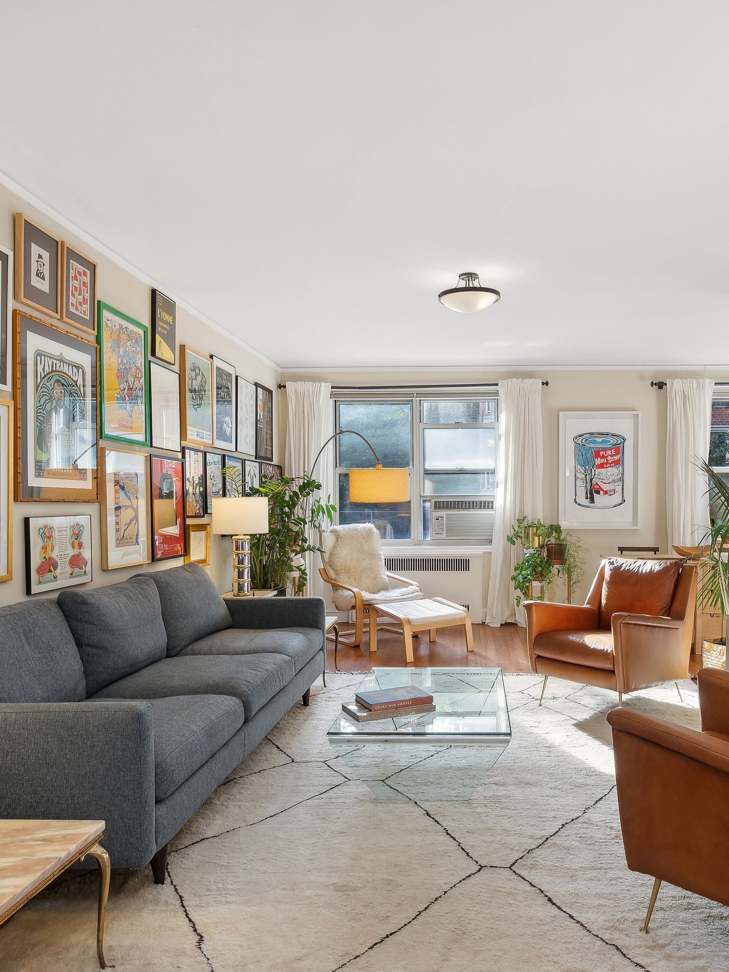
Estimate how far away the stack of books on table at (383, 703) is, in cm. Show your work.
Endpoints: (341, 709), (432, 696)
Actual size ≈ 37.8 cm
Size in the image = √((432 − 341)² + (709 − 696)²) = 92 px
Focal length ≈ 730 px
Depth = focal length × actual size ÷ size in the image = 730 × 37.8 ÷ 92 = 299.9 cm
